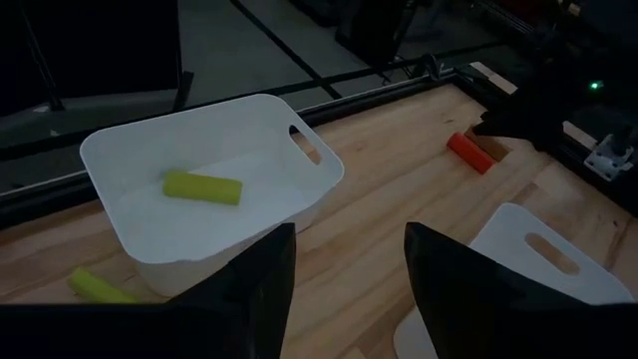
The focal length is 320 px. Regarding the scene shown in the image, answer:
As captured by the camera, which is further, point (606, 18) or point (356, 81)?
point (356, 81)

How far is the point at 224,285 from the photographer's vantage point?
64mm

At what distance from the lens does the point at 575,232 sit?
1.561 ft

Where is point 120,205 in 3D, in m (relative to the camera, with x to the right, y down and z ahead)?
(-0.198, 0.023, 0.314)

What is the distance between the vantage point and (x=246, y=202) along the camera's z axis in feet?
1.178

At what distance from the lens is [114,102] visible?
1.651m

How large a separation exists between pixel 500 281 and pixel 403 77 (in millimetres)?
2704

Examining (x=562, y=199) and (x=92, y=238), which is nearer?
(x=92, y=238)

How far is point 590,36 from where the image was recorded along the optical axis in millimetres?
306

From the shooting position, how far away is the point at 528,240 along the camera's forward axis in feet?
1.167

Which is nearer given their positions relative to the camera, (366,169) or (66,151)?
(366,169)

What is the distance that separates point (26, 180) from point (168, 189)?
4.543 feet

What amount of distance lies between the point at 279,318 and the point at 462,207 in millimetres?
419

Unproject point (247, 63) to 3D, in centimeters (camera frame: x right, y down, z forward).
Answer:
(-49.7, -80.3, 216.6)

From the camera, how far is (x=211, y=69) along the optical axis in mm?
2021

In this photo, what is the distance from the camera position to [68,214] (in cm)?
30.2

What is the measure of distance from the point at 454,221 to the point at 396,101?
262 mm

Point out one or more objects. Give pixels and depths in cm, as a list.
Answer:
- yellow-green block (202, 187): 34.1 cm
